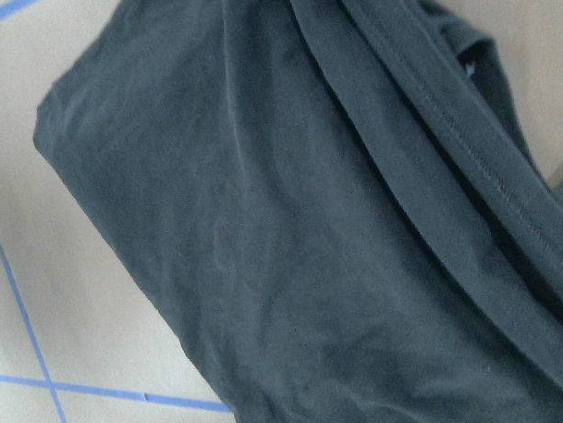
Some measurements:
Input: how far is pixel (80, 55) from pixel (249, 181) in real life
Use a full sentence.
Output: The estimated distance from pixel (80, 55) to pixel (249, 181) is 7 in.
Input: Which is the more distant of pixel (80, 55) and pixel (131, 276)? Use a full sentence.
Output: Of the pair pixel (80, 55) and pixel (131, 276), the one farther out is pixel (131, 276).
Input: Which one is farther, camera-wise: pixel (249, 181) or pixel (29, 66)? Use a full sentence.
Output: Of pixel (249, 181) and pixel (29, 66), the one sitting further away is pixel (29, 66).
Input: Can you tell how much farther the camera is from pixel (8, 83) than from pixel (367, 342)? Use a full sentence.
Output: Compared with pixel (367, 342), pixel (8, 83) is farther from the lens by 4 in.
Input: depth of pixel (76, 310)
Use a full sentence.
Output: The camera depth at pixel (76, 310) is 18 in.
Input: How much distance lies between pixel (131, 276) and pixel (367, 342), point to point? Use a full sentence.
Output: The real-world distance between pixel (131, 276) and pixel (367, 342) is approximately 9 in.
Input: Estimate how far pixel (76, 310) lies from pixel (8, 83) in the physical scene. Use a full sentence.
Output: distance from pixel (8, 83) to pixel (76, 310) is roughly 9 in
